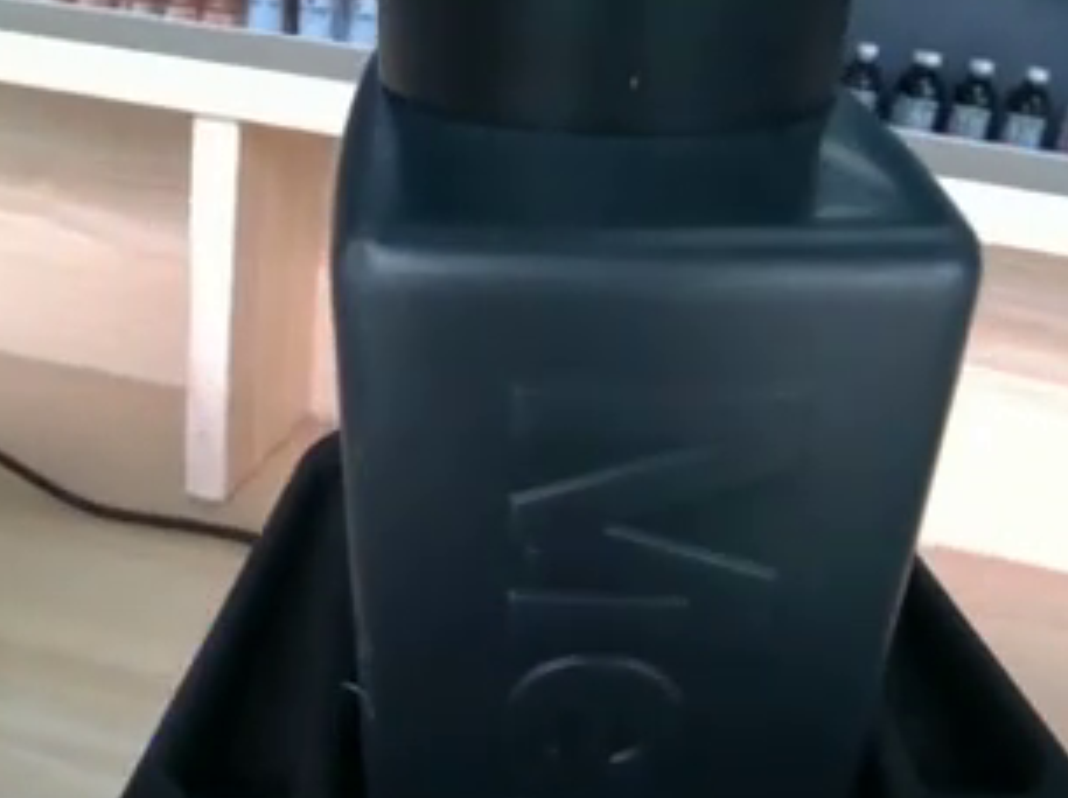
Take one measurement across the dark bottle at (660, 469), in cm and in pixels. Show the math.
Actual span ≈ 3.3 cm
Edges: (348, 469), (929, 469)
Apparent span = 929 - 348 = 581 px
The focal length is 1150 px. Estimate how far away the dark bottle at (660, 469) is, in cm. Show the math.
Distance = focal length × actual span / apparent span = 1150 × 3.3 / 581 = 6.5 cm
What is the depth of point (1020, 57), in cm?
170.5
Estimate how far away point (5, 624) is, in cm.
37.3
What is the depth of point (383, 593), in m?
0.071
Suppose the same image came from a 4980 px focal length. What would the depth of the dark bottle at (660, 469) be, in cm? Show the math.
Distance = focal length × actual span / apparent span = 4980 × 3.3 / 581 = 28.3 cm
